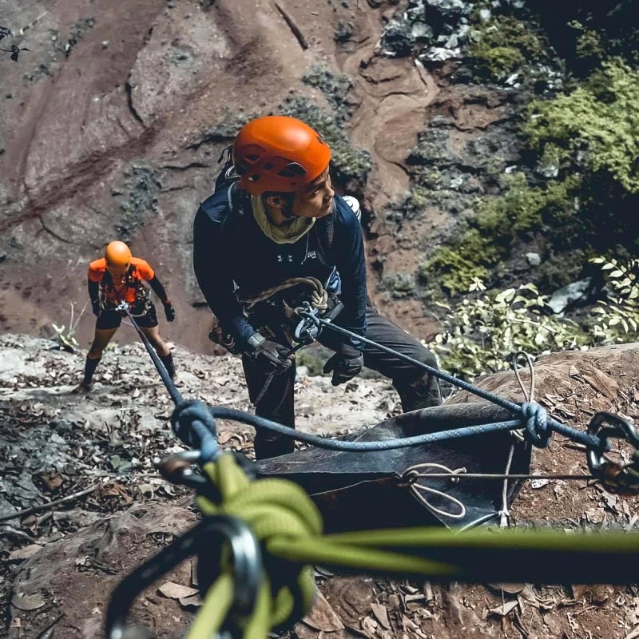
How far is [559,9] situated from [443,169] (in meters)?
3.03

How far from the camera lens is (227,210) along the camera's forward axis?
3633 millimetres

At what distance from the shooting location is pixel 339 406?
664 cm

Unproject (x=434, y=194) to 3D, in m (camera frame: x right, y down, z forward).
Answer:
(1.67, -1.80, 9.86)

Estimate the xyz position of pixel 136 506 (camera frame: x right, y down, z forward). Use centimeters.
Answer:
(-112, 114, 418)

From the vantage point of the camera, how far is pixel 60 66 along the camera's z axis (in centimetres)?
1065

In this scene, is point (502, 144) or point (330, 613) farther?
point (502, 144)

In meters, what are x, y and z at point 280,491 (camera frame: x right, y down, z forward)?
(-0.06, 0.27, 1.07)

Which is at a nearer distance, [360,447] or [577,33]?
[360,447]

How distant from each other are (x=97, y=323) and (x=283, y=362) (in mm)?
3565

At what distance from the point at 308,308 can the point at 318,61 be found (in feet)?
25.2

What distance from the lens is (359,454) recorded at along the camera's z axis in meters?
3.04

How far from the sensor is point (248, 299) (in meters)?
3.92

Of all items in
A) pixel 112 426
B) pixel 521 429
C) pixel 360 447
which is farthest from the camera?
pixel 112 426

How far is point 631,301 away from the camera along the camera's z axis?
20.3 ft

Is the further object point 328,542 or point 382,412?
point 382,412

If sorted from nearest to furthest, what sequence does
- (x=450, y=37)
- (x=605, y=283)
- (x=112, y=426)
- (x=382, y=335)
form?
(x=382, y=335)
(x=112, y=426)
(x=605, y=283)
(x=450, y=37)

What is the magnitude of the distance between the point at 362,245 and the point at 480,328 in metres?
2.92

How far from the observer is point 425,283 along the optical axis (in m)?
9.40

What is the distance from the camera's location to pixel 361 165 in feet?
32.3

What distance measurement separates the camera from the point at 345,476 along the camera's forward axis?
2.76 metres

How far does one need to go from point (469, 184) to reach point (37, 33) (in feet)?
23.5

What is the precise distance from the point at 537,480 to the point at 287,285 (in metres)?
1.67
